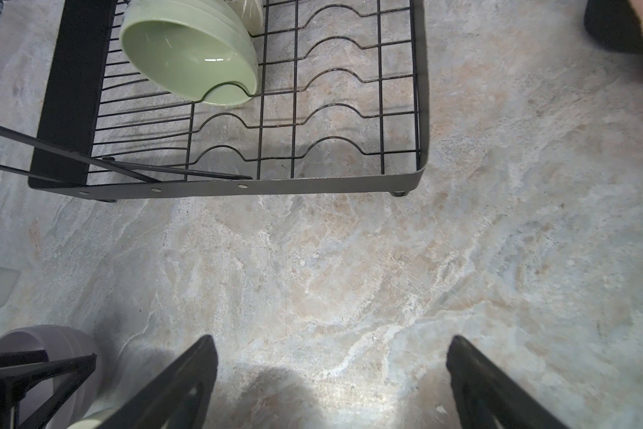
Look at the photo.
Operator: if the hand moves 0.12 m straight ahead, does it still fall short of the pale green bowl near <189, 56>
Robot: yes
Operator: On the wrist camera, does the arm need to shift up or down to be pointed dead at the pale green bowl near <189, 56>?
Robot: up
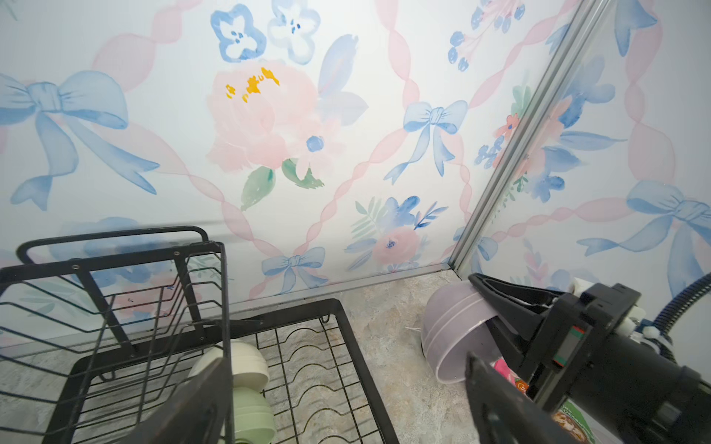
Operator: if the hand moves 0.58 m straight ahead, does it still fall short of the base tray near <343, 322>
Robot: no
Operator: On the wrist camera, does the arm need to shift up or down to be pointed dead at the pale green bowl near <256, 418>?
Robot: down
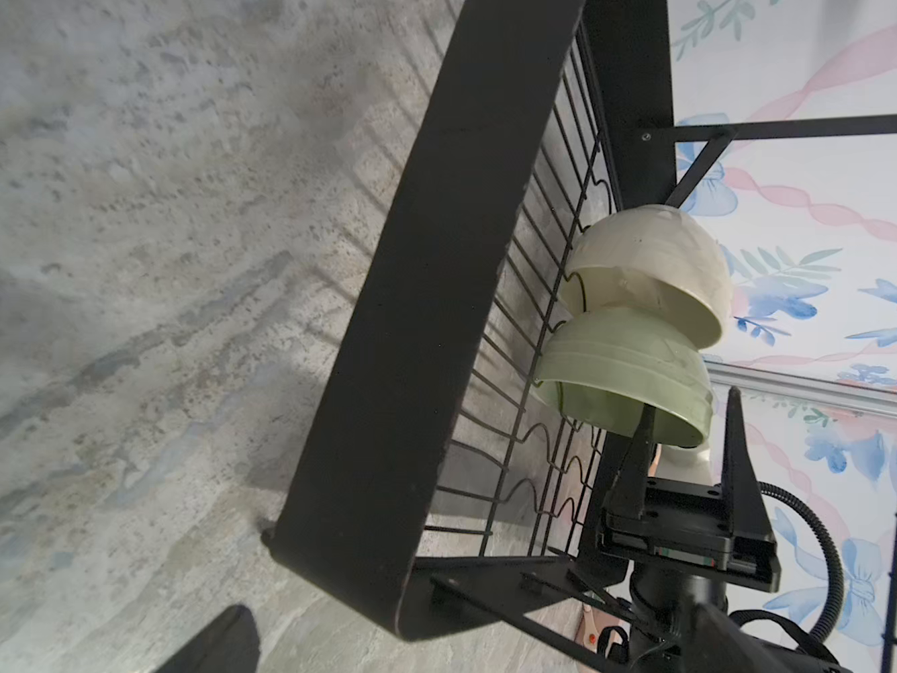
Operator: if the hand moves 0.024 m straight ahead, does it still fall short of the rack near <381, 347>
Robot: yes
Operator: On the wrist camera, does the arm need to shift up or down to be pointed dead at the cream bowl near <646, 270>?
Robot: up
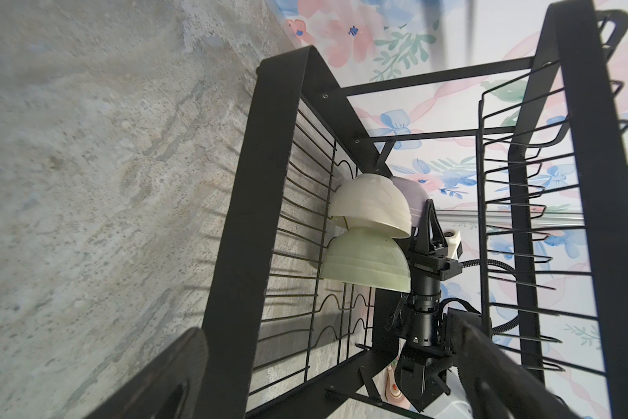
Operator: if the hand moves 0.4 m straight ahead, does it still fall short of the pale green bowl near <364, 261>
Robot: no
